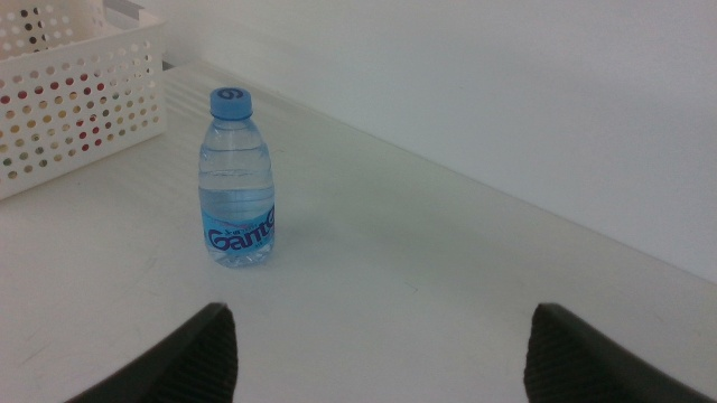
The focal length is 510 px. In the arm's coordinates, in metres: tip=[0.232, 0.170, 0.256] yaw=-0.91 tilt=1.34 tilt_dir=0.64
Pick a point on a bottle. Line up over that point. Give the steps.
Bottle: pixel (236, 184)
Going straight down, the gripper lands: below the picture
Offset right in the picture ≈ -0.094 m
Offset up in the picture ≈ 0.272 m
Picture right, in the arm's axes = (cos(yaw), sin(yaw)) = (cos(-0.91), sin(-0.91)) = (0.614, -0.790)
Picture up, in the arm's axes = (-sin(yaw), cos(yaw)) = (0.790, 0.614)
Move = offset right × picture right + offset up × picture up = -0.094 × (0.614, -0.790) + 0.272 × (0.790, 0.614) = (0.157, 0.241) m
New position = tip + move = (0.232, 0.170) + (0.157, 0.241) = (0.389, 0.411) m
Distance to move = √(0.157² + 0.241²) = 0.288 m
Lined up to begin with (within 0.02 m)? 0.288 ≥ 0.02, so no
